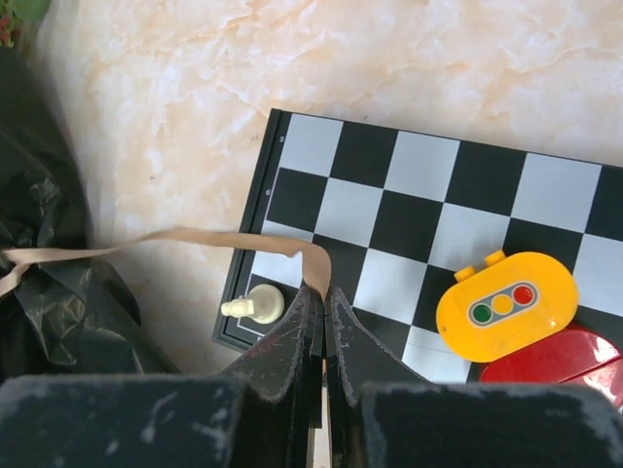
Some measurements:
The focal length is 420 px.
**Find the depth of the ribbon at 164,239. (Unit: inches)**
13.9 in.

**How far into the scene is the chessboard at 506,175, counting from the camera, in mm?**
220 mm.

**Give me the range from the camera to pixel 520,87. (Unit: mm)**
256 mm.

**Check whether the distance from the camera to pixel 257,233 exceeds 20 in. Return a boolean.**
False

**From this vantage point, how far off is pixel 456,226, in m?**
0.228 m.

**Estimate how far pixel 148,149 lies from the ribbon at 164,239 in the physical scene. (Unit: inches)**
3.1 in.

